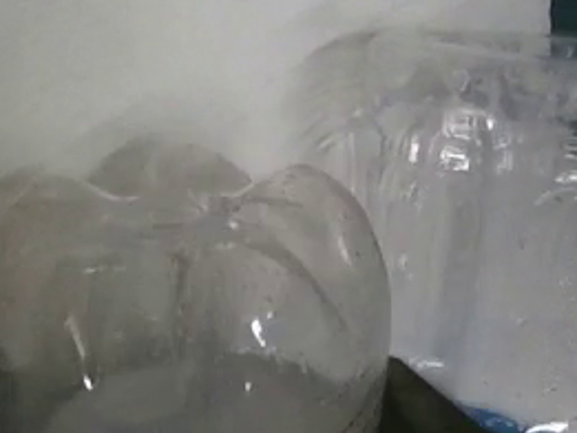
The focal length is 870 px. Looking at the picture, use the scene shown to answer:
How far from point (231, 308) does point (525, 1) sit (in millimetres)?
139

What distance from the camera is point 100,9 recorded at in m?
0.14

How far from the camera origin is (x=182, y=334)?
10.8cm

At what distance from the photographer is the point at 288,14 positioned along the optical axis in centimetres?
17.1

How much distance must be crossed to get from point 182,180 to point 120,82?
2.2 centimetres

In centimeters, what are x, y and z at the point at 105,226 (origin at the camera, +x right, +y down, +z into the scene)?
(-2.5, 0.1, 11.6)

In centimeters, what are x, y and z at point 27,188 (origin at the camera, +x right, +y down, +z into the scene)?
(-4.4, -0.5, 14.5)

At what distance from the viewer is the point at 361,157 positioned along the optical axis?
191 millimetres

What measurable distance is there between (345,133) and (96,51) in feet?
0.20

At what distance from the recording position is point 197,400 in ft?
0.35

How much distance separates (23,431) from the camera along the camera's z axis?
0.12 metres

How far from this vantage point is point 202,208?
118 millimetres

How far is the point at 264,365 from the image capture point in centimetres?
11.0

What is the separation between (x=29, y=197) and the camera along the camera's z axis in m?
0.14

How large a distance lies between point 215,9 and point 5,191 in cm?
5.1

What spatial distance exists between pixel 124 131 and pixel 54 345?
0.05 m

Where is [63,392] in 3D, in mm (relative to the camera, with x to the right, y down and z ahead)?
(-29, 23, 110)
